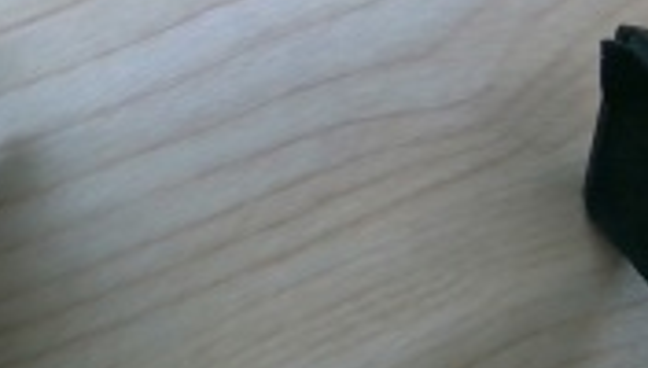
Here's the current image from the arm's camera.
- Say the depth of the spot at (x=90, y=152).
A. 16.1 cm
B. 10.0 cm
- B
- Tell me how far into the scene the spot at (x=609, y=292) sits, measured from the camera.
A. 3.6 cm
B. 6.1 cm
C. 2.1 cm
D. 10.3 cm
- D
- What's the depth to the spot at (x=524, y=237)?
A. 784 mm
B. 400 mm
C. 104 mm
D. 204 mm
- C
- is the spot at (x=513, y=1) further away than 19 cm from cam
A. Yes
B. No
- B
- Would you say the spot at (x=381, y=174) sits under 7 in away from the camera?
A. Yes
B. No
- A
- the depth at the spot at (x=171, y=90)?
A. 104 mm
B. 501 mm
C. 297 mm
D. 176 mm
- A
